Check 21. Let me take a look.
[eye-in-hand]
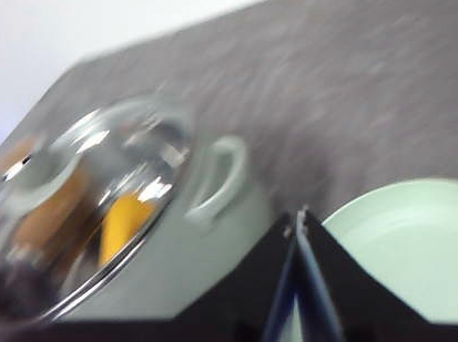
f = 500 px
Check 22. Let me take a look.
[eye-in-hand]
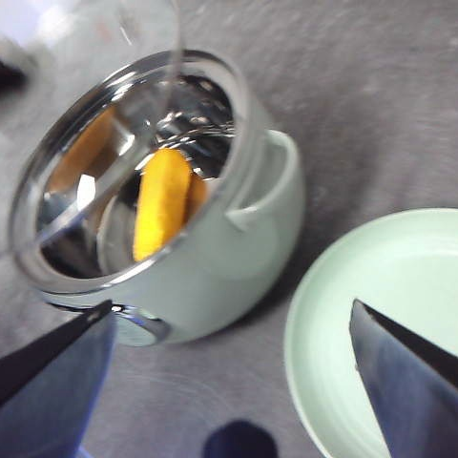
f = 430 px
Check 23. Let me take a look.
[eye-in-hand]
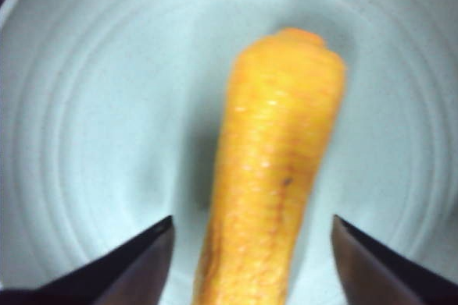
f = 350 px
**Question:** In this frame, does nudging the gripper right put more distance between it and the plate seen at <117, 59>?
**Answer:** Yes

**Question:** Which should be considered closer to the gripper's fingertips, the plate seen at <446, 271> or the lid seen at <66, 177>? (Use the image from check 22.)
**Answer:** The plate

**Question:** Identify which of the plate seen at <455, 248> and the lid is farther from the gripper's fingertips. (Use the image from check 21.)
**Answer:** The lid

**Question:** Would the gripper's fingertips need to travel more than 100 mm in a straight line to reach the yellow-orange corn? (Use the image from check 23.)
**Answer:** No

